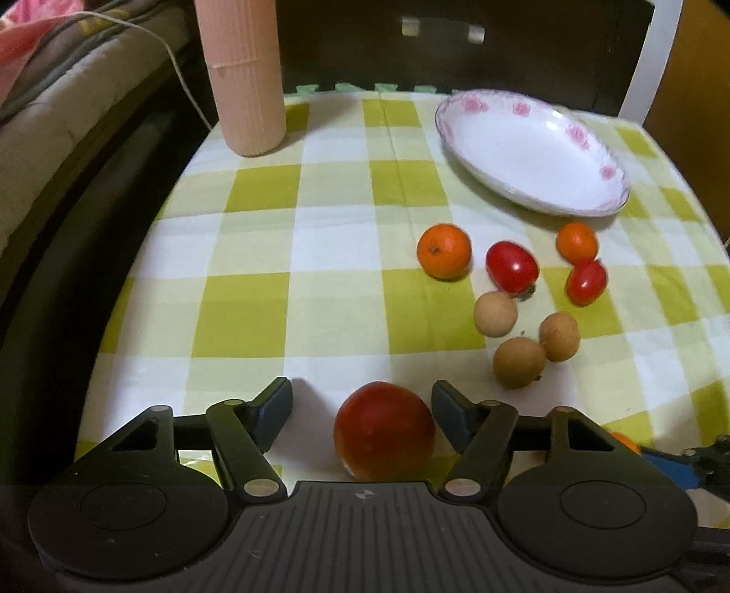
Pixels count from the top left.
Operator: Find the depth of the surface at x=575, y=256.
(1) 45.1 centimeters (2) 20.7 centimeters
Robot: (2) 20.7 centimeters
Operator: Distance from the surface at x=194, y=323 to the surface at x=116, y=416?
(1) 7.6 centimeters (2) 4.0 centimeters (3) 14.7 centimeters
Robot: (1) 7.6 centimeters
Operator: What's the distance between the surface at x=242, y=98 and the surface at x=563, y=273?
(1) 15.7 centimeters (2) 27.3 centimeters
Robot: (2) 27.3 centimeters
Operator: Would you say the surface at x=116, y=416 sits under 10 centimeters away from the camera?
(1) No (2) Yes
Robot: (1) No
Operator: How far away from the viewer does the surface at x=242, y=98 sit?
(1) 73.2 centimeters (2) 21.6 centimeters (3) 48.7 centimeters (4) 32.4 centimeters
Robot: (2) 21.6 centimeters
Operator: Can you tell me which is farther away, the surface at x=194, y=323 or the surface at x=203, y=110?
(1) the surface at x=194, y=323 (2) the surface at x=203, y=110
Robot: (2) the surface at x=203, y=110
Operator: Nearer to camera: the surface at x=563, y=273, or the surface at x=576, y=59?
(1) the surface at x=576, y=59 (2) the surface at x=563, y=273
Robot: (2) the surface at x=563, y=273
